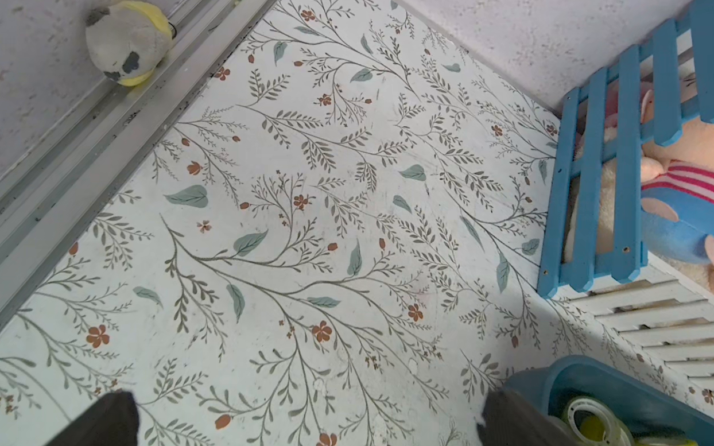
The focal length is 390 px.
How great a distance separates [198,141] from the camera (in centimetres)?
32.1

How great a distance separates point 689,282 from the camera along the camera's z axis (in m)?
0.36

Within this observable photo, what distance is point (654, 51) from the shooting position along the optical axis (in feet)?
1.43

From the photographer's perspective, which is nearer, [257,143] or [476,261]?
[257,143]

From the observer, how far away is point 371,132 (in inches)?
15.56

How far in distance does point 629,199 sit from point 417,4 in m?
0.33

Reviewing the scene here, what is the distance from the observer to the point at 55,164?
0.29 metres

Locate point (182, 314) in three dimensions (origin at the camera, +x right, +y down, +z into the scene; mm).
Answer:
(-129, 62, 276)

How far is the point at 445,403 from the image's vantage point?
0.34 metres

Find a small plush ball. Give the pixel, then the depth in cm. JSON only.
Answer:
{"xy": [127, 41], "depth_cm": 29.5}

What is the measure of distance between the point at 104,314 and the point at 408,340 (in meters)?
0.23

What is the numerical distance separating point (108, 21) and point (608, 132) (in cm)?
51.2

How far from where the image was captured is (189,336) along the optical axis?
273 mm

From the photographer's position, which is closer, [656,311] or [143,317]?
[143,317]

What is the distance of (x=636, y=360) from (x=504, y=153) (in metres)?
0.24

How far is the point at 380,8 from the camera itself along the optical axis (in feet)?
1.51

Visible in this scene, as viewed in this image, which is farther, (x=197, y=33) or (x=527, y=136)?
(x=527, y=136)

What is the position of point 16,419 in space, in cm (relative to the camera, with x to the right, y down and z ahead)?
(-20.6, 11.1, 22.2)
